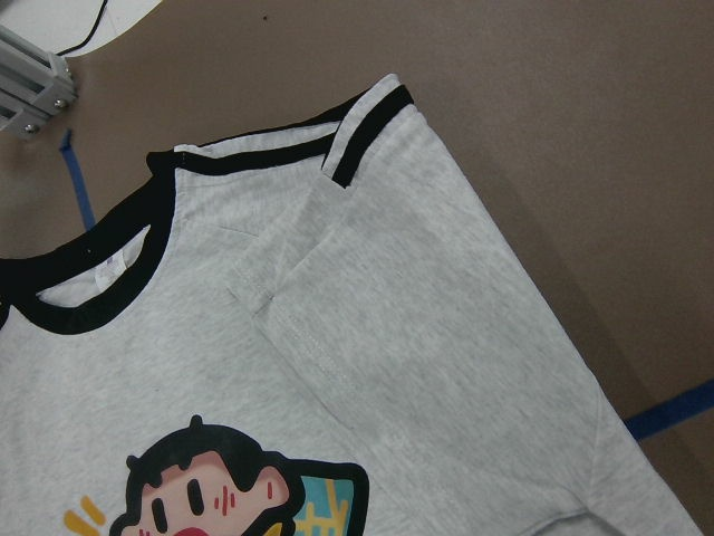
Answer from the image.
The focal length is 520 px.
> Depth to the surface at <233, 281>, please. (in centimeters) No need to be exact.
31
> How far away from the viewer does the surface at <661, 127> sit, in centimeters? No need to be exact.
25
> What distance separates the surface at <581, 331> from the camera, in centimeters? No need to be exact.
24
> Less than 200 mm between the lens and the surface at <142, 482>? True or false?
False.
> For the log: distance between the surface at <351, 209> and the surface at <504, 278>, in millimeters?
91
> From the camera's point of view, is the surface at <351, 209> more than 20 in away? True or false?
False.
